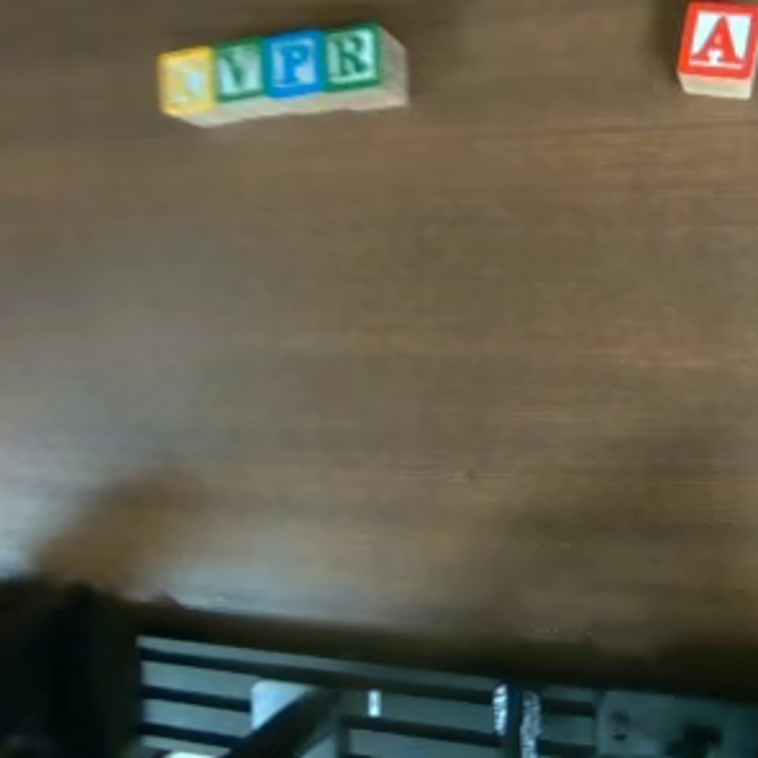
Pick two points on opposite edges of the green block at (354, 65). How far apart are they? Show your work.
True size ~ 2.9 cm
Endpoints: (350, 28), (357, 89)
Size in the image = sqrt((357 - 350)**2 + (89 - 28)**2) = 61 px
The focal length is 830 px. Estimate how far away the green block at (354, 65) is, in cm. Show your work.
Distance from the camera = focal length * true size / size in the image = 830 * 2.9 / 61 = 39.5 cm
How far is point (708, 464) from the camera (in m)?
0.38
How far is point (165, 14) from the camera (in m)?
0.45
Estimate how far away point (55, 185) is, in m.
0.47
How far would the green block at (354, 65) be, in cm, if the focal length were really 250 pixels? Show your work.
Distance from the camera = focal length * true size / size in the image = 250 * 2.9 / 61 = 11.9 cm
